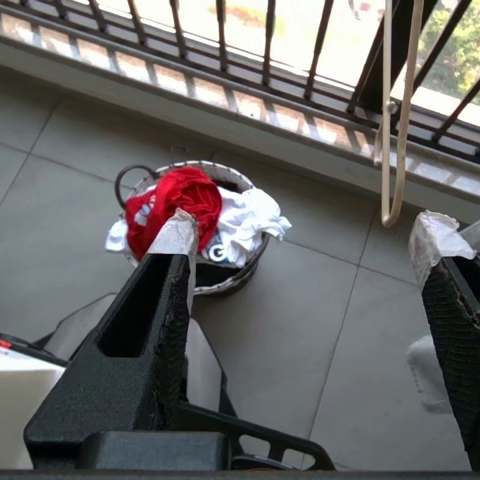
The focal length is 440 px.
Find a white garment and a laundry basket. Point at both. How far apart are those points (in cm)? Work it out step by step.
White garment: pixel (250, 217), depth ≈ 103.5 cm
Laundry basket: pixel (229, 179), depth ≈ 116.5 cm
Gap across the image ≈ 12.6 cm
Depth gap = 116.5 − 103.5 = 13.0 cm
Straight-line distance = √(gap across the image² + depth gap²) = √(12.6² + 13.0²) = 18.1 cm
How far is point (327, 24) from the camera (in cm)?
102.9
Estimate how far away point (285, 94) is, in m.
1.244
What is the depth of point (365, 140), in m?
1.256
